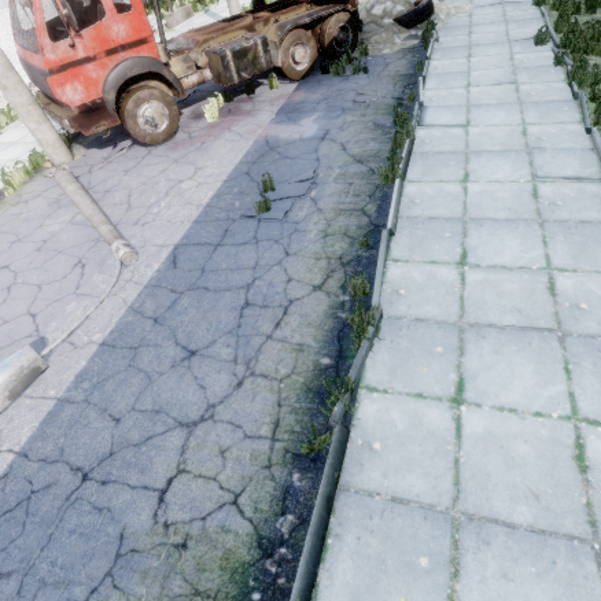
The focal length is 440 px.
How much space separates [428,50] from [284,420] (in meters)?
11.0

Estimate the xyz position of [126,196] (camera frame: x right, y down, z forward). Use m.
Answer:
(-3.45, -2.10, 8.63)

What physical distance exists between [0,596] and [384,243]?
527 centimetres

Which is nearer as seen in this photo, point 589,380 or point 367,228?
point 589,380

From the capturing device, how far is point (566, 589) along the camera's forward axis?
3350 mm

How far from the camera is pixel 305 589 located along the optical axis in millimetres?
3587

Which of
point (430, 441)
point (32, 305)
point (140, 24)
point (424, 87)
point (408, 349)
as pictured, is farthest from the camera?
point (424, 87)

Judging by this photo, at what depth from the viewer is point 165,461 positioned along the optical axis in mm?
4616

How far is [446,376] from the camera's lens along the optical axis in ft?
15.2

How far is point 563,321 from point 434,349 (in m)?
1.44

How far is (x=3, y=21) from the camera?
1385cm

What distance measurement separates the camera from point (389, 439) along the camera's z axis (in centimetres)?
431

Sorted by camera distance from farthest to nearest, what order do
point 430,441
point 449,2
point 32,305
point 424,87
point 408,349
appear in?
1. point 449,2
2. point 424,87
3. point 32,305
4. point 408,349
5. point 430,441

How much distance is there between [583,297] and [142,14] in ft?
30.7

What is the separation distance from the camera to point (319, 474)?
13.9 feet

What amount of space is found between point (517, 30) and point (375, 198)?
8.74 m

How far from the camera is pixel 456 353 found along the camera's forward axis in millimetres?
4796

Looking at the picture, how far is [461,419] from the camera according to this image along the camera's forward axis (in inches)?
170

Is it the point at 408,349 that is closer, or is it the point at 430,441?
the point at 430,441

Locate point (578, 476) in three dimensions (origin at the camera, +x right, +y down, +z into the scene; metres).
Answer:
(2.30, 1.43, 3.79)

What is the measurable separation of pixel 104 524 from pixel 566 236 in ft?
20.2

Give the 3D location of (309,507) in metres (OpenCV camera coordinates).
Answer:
(0.08, 1.75, 4.06)
